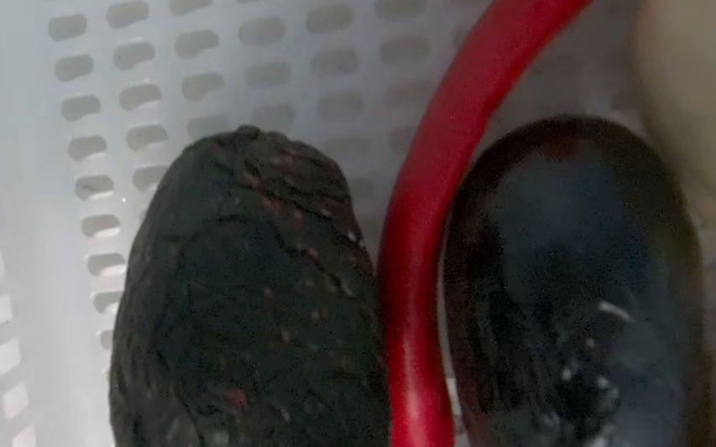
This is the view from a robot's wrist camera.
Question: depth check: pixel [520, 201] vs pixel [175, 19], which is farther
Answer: pixel [175, 19]

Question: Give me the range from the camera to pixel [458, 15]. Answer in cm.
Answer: 14.2

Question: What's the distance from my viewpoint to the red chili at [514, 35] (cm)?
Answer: 11.9

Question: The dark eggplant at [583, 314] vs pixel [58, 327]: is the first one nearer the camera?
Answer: yes

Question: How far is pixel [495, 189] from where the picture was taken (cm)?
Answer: 11.2

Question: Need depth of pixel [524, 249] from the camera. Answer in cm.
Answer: 10.8

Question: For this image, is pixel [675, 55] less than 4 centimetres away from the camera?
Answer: no

